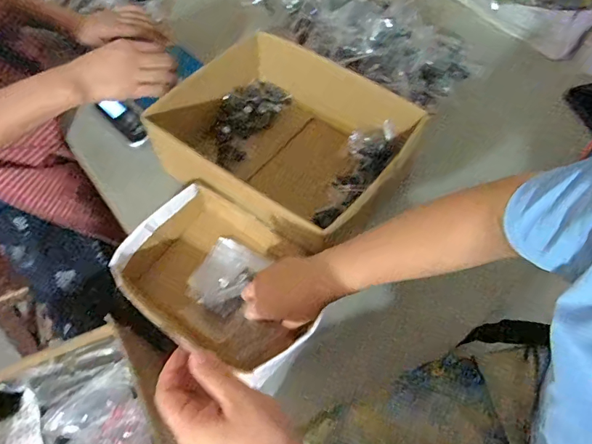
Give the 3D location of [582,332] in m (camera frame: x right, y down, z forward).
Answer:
(0.192, 0.074, 0.295)

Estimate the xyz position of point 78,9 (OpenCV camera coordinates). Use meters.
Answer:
(-0.443, -0.431, 0.903)

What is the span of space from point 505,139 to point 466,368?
45.4cm

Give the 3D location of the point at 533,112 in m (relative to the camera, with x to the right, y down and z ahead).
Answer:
(0.436, -0.200, 0.803)

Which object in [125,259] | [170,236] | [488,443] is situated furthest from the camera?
[170,236]

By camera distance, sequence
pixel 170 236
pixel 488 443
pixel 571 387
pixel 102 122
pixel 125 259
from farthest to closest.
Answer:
pixel 102 122 → pixel 170 236 → pixel 125 259 → pixel 488 443 → pixel 571 387

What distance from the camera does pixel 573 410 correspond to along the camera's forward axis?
0.30 meters

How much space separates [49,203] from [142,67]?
1.046 ft

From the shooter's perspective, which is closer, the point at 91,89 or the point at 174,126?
the point at 91,89

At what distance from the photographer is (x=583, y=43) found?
2.746 ft

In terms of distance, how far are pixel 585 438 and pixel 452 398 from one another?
18.7 centimetres

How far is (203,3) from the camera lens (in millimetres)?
1098

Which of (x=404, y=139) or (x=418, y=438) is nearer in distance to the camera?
(x=418, y=438)

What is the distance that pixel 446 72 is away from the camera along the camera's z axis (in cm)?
79.9

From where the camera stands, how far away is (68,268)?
2.782 feet

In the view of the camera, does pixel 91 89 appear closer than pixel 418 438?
No

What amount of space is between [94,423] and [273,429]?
47.2 cm

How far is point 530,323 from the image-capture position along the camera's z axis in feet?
1.73

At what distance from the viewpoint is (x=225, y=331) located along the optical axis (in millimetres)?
573

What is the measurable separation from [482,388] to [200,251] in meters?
0.41

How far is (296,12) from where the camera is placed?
34.87 inches

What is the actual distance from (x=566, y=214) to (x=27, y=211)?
0.79 metres

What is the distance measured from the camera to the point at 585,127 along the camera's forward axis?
787 millimetres
